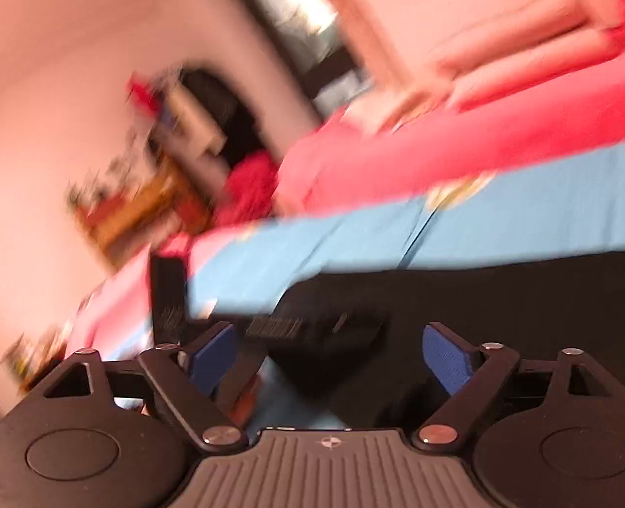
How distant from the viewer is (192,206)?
7.802 ft

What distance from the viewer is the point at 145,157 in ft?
7.69

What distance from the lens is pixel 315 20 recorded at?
2.15 meters

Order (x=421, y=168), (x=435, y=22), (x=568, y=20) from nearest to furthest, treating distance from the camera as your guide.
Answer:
(x=568, y=20), (x=421, y=168), (x=435, y=22)

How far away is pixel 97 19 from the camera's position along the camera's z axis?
204.5cm

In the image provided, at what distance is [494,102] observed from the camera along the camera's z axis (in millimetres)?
810

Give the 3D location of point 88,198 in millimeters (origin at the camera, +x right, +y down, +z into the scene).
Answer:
(-1544, -366, 2179)

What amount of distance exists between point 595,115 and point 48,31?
3.06m

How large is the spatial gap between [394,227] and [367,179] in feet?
2.19

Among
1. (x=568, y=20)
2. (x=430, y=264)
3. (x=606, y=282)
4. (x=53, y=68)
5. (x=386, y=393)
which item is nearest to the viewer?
(x=606, y=282)

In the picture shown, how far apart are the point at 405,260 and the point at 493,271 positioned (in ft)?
0.45

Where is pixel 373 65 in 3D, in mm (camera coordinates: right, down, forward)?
(292, -920, 1620)

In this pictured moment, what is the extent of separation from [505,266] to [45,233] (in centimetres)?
267.6

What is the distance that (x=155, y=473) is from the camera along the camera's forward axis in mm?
46

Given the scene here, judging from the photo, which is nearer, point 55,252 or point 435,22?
point 435,22

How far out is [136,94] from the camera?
7.366 feet

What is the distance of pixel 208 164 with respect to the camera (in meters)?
2.53

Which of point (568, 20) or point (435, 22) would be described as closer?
point (568, 20)

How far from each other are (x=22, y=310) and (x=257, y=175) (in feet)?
6.47

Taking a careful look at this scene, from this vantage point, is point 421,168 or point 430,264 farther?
point 421,168

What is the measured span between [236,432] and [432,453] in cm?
3.4

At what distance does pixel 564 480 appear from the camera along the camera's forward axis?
3.9 cm

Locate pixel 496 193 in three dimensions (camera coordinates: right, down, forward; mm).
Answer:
(216, -70, 394)
